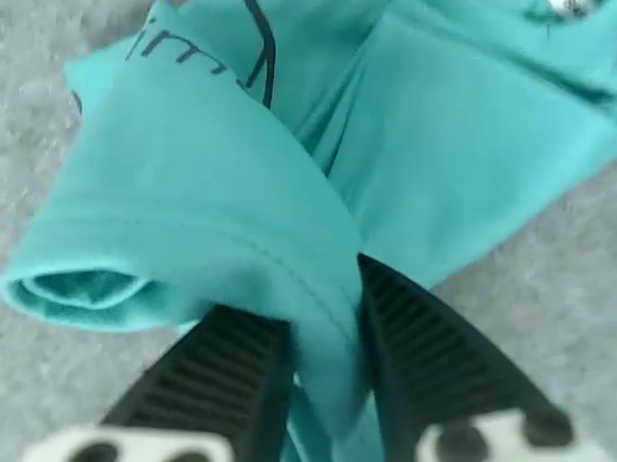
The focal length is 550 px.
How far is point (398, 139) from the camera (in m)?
0.195
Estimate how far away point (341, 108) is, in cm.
19.4
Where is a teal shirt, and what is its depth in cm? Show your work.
Pixel: (467, 118)
Edges: (188, 1), (497, 242)
Size in pixels = √((497 − 188)² + (242 − 1)²) = 392 px
True size ≈ 14.1 cm
Depth = focal length × true size / size in pixels = 550 × 14.1 / 392 = 19.8 cm
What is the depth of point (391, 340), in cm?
10.0
